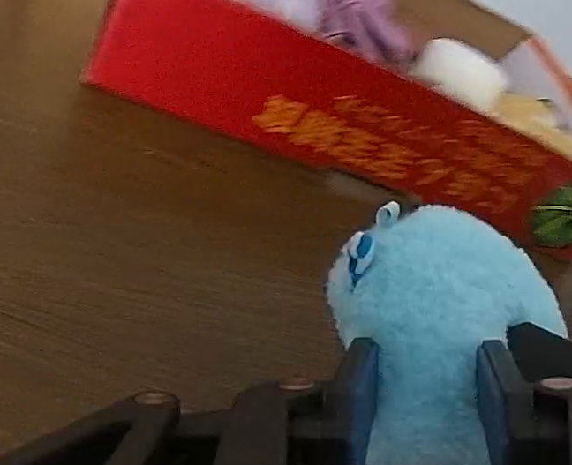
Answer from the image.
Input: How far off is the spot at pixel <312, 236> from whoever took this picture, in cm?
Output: approx. 29 cm
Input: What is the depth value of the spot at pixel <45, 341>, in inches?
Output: approx. 8 in
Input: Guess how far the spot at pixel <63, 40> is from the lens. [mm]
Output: approx. 311 mm
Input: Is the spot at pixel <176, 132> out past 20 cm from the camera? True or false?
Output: true
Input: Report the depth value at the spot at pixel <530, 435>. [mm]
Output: approx. 91 mm
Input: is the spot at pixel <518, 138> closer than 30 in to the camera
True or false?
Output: true
